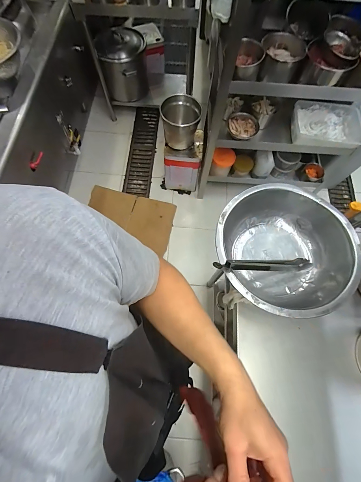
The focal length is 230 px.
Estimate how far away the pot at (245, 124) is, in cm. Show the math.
Endpoints: (227, 126), (259, 126)
Actual span ~ 17.1 cm
Span in pixels = 259 - 227 = 32 px
Distance from the camera = focal length * actual span / span in pixels = 230 * 17.1 / 32 = 122.9 cm
